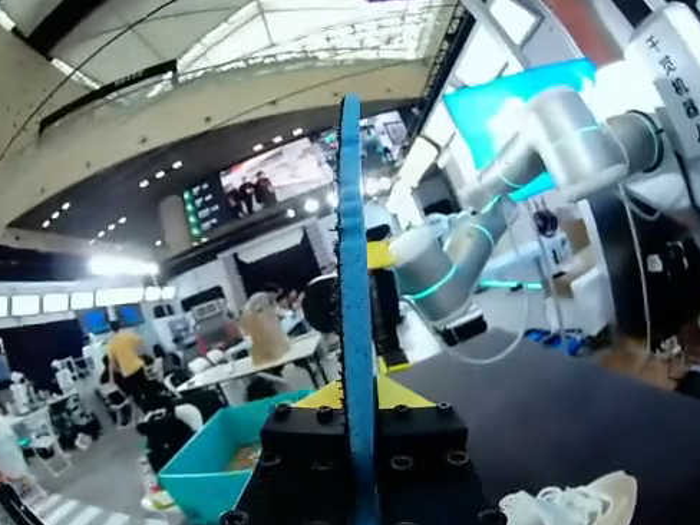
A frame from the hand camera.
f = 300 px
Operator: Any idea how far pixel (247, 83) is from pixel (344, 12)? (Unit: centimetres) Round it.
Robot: Roughly 223 centimetres in a straight line.
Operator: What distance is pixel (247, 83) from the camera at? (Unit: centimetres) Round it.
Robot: Its depth is about 477 centimetres.
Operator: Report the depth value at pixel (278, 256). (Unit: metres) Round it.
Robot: Depth: 6.29 metres.
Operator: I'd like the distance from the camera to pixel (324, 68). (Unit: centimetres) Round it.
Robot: Depth: 499 centimetres.
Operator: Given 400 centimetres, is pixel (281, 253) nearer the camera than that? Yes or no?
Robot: No
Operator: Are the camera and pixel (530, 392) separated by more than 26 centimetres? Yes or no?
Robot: Yes
